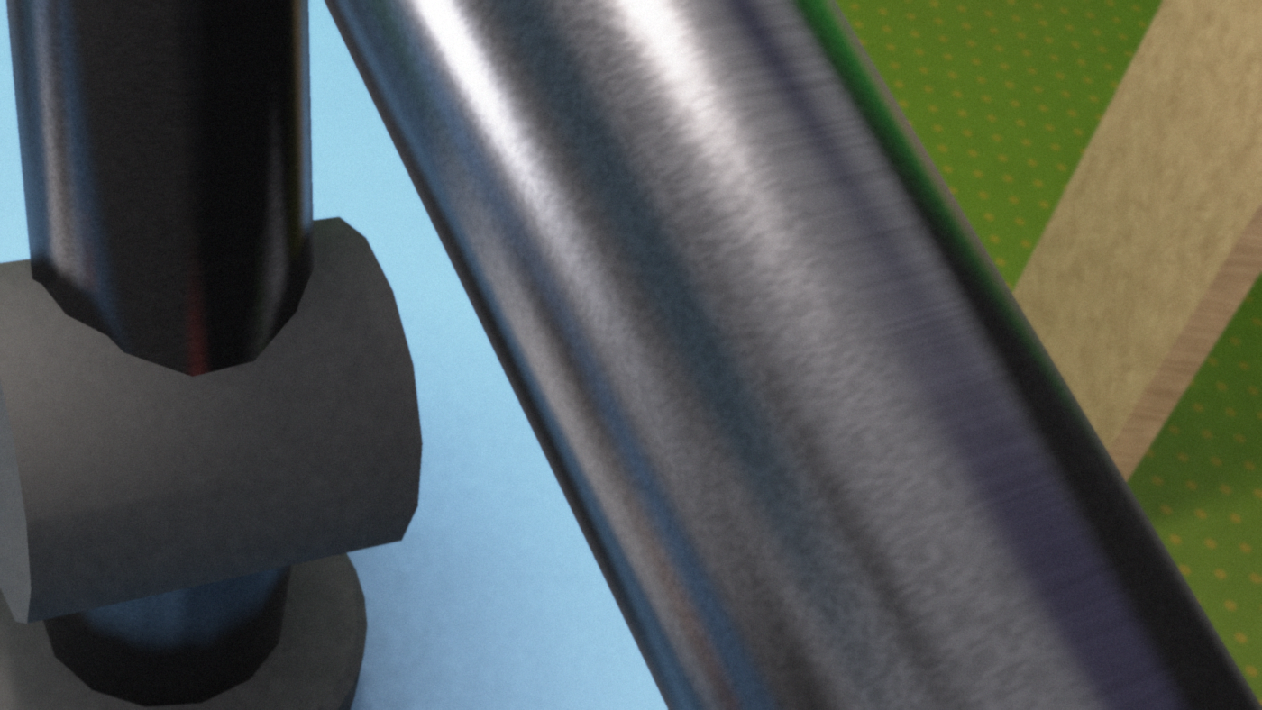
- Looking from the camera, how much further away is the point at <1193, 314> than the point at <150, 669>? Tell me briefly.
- The gap is 1063mm.
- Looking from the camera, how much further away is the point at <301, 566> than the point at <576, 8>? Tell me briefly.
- The gap is 358mm.
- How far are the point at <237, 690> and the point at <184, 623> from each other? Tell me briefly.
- It's about 49mm.
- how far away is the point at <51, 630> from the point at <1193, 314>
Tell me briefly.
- Roughly 1256mm in a straight line.
